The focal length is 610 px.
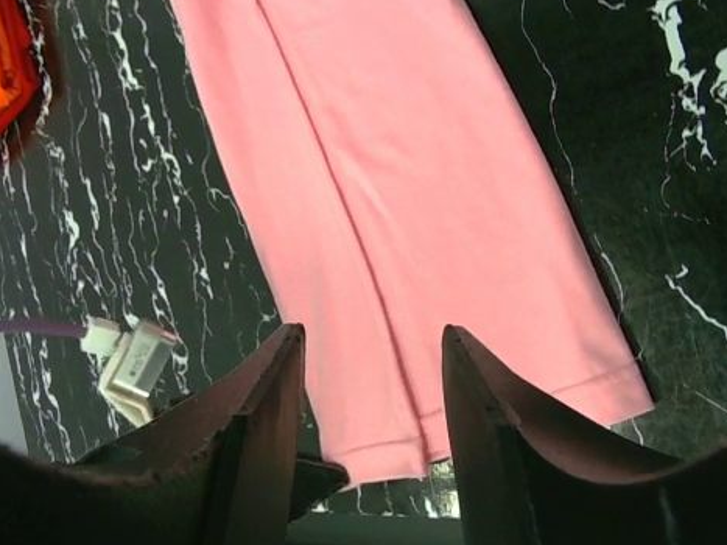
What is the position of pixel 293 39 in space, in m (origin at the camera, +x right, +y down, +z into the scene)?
(-0.047, -0.156, 0.406)

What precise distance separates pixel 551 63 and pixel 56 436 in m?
0.69

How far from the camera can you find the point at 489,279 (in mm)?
339

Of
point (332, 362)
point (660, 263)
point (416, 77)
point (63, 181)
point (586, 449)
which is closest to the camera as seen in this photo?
point (586, 449)

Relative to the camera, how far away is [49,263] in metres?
0.69

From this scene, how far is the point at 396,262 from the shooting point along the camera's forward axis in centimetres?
37.6

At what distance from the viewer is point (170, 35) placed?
1.639ft

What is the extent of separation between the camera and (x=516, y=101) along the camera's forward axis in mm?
316

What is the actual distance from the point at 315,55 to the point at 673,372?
28.3 centimetres

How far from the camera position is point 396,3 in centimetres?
35.4

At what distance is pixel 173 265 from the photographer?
534 millimetres

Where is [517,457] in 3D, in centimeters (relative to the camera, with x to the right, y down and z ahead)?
(1.9, 2.2, 7.4)

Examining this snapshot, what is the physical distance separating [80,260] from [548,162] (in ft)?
1.68

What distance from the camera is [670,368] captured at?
0.29 m

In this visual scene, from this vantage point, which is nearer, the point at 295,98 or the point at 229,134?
the point at 295,98

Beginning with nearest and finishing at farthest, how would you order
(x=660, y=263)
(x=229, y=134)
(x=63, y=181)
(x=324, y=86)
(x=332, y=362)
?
(x=660, y=263), (x=324, y=86), (x=332, y=362), (x=229, y=134), (x=63, y=181)

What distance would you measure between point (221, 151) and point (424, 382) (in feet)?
0.76

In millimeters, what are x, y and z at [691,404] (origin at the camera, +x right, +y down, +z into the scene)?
(154, 62, 283)

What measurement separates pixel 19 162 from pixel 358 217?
0.51 metres

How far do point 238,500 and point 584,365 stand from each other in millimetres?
261

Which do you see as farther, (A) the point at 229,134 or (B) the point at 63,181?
(B) the point at 63,181

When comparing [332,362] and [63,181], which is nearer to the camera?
[332,362]

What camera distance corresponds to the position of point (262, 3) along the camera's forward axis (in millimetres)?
421
